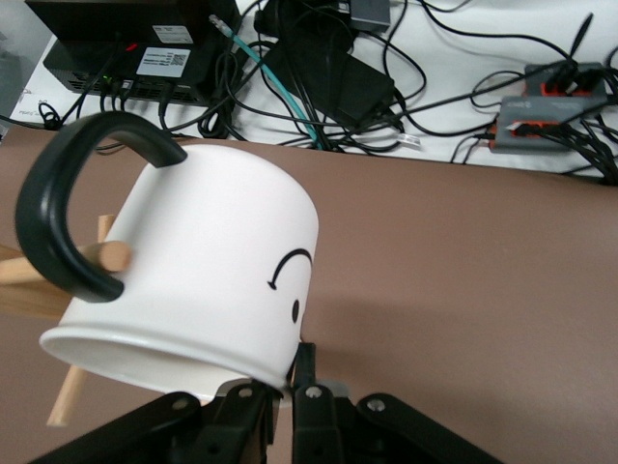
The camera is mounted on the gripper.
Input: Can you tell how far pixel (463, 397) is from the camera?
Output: 38.8cm from the camera.
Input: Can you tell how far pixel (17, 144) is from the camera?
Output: 56.4cm from the camera.
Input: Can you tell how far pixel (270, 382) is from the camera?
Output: 12.7cm from the camera.
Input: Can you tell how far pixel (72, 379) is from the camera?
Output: 16.8cm from the camera.
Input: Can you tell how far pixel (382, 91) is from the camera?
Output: 50.0cm from the camera.
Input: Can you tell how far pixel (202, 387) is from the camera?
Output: 17.1cm from the camera.
